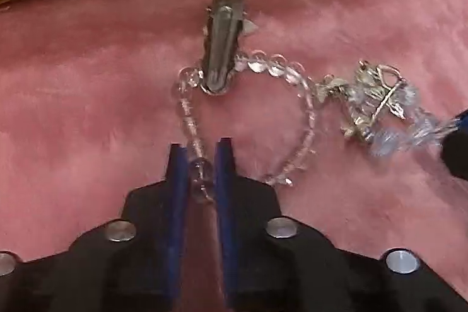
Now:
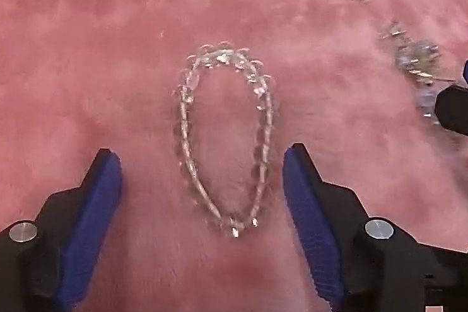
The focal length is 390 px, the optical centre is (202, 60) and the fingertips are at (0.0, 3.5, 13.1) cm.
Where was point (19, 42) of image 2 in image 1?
out of view
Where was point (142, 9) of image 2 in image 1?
[104, 155]
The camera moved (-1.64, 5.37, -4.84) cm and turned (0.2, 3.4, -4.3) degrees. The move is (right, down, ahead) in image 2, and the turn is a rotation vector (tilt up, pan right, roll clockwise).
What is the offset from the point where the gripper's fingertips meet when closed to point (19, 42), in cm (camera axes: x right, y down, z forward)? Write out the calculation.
Match in image 1: out of view, so can't triangulate
Depth ≈ 14.5 cm
Right of the camera ≈ -7.4 cm
Down from the camera ≈ -0.7 cm
Offset = (right, down, depth) - fingertips = (-7.4, -0.7, 14.5) - (0.0, 3.5, 13.1) = (-7.4, -4.2, 1.4) cm
If I closed now, would that point be between the fingertips? no
